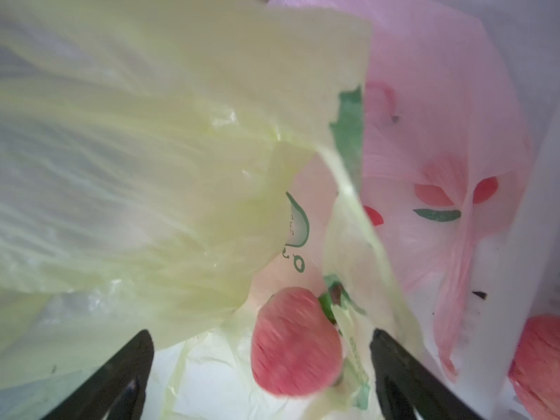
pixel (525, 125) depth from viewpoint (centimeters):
21
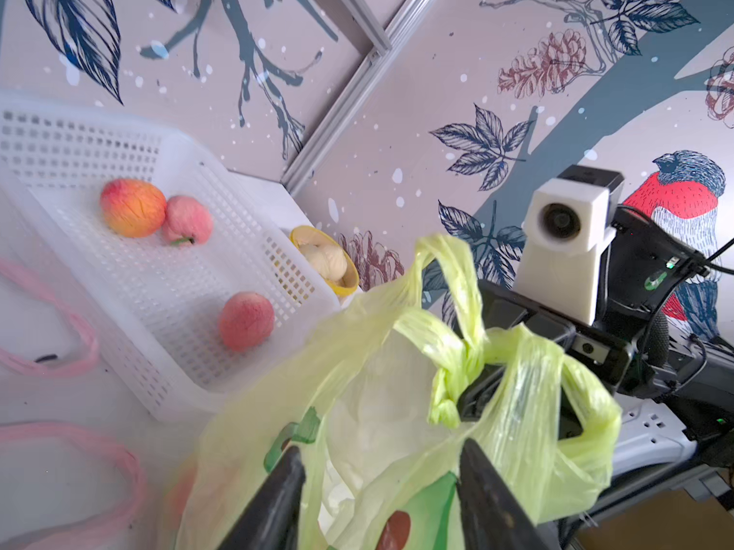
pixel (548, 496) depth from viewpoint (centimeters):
13
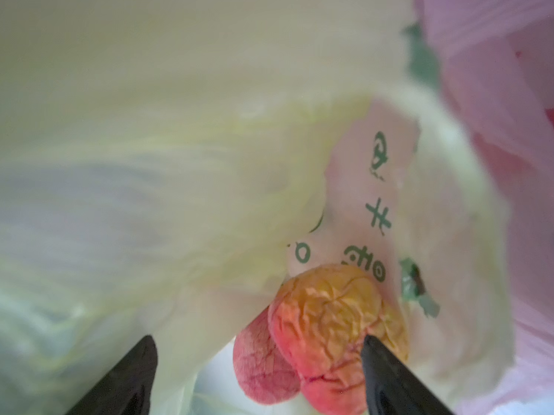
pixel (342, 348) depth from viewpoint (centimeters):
12
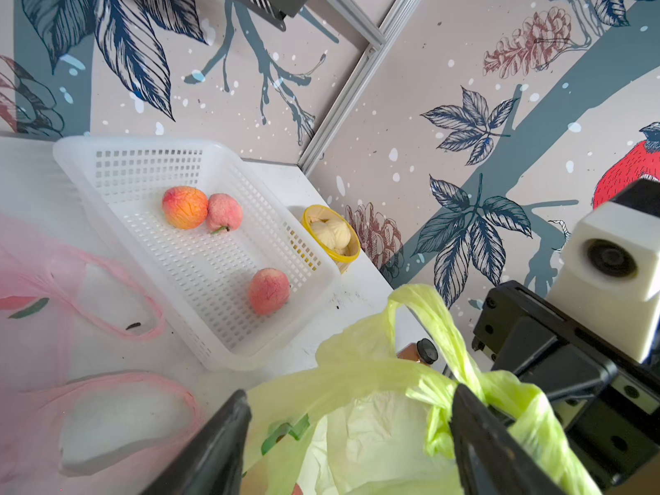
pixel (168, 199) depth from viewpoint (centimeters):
44
